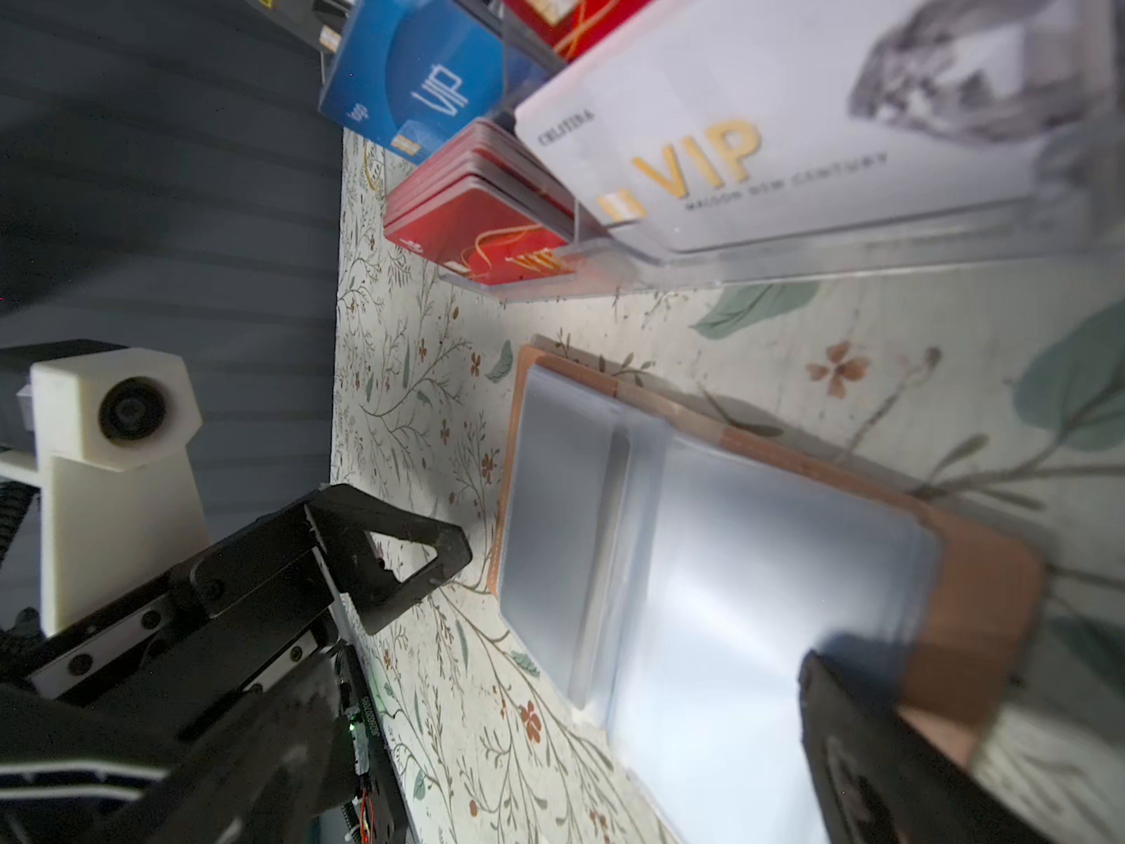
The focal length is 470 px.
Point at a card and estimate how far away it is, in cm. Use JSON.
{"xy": [733, 124], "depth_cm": 7.7}
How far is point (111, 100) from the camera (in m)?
0.46
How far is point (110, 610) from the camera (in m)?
0.16
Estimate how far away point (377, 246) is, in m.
0.40
